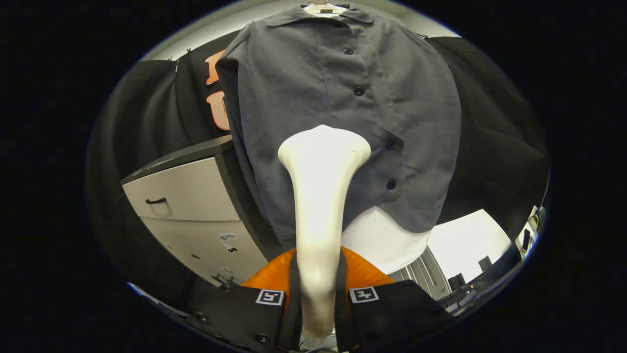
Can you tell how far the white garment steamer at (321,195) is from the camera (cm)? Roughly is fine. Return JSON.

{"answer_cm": 12}

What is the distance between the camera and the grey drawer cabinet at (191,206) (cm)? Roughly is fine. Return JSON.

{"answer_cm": 27}

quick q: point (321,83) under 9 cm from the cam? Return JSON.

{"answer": false}

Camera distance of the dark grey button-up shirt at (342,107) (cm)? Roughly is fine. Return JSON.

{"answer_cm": 22}

